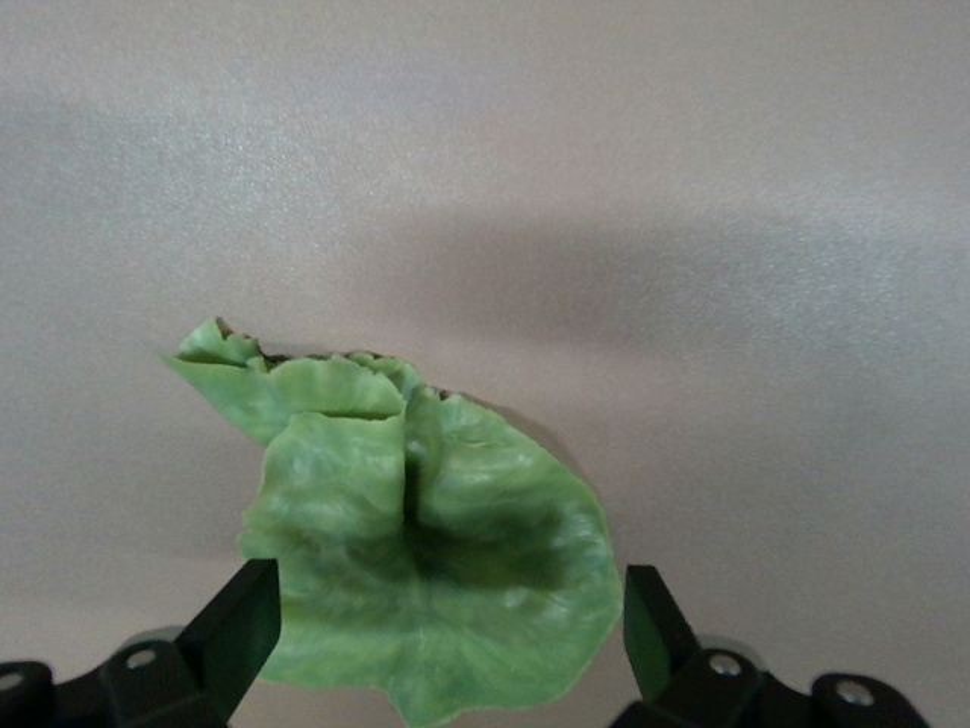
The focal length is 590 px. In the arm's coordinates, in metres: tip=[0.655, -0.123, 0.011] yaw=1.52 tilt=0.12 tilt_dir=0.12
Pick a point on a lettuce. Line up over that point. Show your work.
Lettuce: at (432, 548)
Spot straight below the gripper: (453, 585)
Gap right in the image ≈ -0.007 m
Gap up in the image ≈ 0.010 m
Image right, in the arm's axes = (cos(yaw), sin(yaw)) = (cos(1.52), sin(1.52)) = (0.051, 0.999)
Image up, in the arm's axes = (-sin(yaw), cos(yaw)) = (-0.999, 0.051)
Move = gap right × image right + gap up × image up = -0.007 × (0.051, 0.999) + 0.010 × (-0.999, 0.051) = (-0.010, -0.006) m
New position = tip + move = (0.655, -0.123) + (-0.010, -0.006) = (0.645, -0.129) m
Length of the move = √((-0.010)² + (-0.006)²) = 0.012 m
Already lined up (within 0.02 m)? 0.012 < 0.02, so yes
